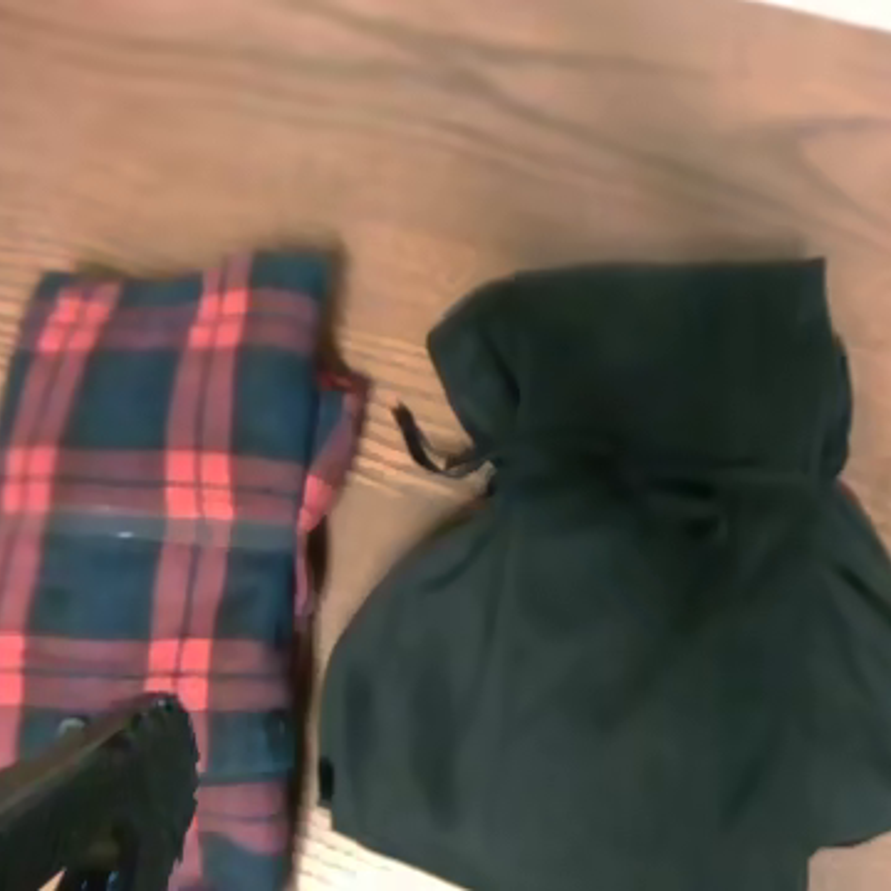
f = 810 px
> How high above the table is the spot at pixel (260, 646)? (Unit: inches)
approximately 2.0in
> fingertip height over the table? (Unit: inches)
approximately 11.8in
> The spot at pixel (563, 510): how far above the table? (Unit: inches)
approximately 2.1in
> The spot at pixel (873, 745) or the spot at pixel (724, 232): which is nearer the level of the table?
the spot at pixel (724, 232)
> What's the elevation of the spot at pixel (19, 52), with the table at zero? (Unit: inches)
approximately 0.0in
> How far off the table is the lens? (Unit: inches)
approximately 15.7in
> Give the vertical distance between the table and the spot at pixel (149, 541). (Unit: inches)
approximately 2.3in
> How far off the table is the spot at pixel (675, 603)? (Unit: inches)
approximately 1.9in
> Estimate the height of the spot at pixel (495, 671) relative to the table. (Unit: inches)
approximately 1.8in
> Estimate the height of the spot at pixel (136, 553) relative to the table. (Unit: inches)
approximately 2.3in
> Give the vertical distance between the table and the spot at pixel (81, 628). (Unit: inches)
approximately 2.3in
